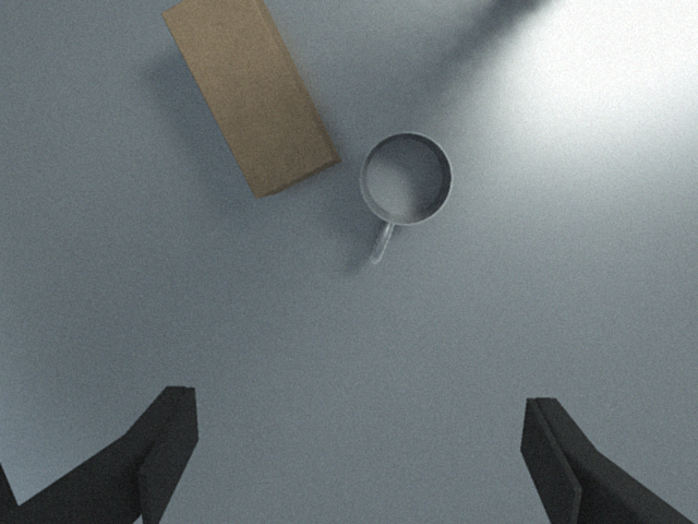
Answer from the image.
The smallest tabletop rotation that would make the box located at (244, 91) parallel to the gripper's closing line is 62°.
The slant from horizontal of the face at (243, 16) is 0°.
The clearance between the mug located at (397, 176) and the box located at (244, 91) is 2.1 cm.
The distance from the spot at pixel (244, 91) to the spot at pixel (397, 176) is 15.7 cm.
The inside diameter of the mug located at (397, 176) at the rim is 7.1 cm.
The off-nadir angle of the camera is 11°.
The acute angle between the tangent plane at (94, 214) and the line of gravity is 90°.
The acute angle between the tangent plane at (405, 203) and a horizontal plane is 0°.
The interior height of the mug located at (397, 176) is 6.1 cm.
